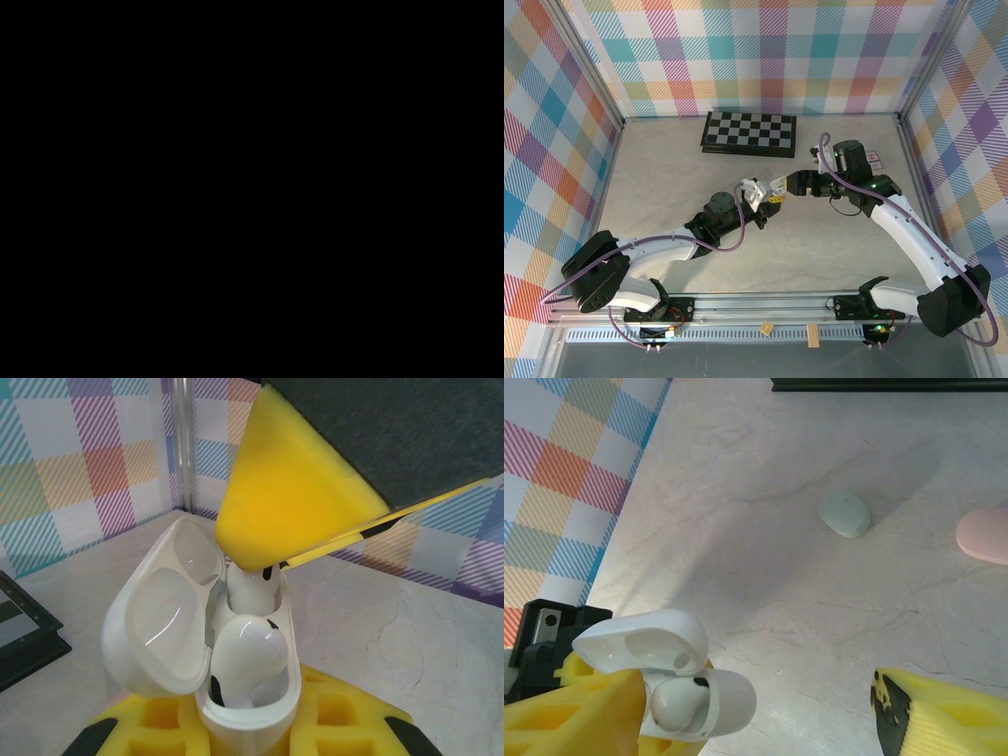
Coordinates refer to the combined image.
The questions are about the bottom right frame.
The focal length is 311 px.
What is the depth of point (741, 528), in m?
0.446
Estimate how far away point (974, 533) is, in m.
0.249
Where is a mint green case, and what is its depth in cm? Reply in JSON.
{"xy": [844, 514], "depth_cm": 32.3}
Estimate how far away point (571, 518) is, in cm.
67.7
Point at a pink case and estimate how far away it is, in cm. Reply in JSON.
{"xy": [985, 536], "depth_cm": 24.4}
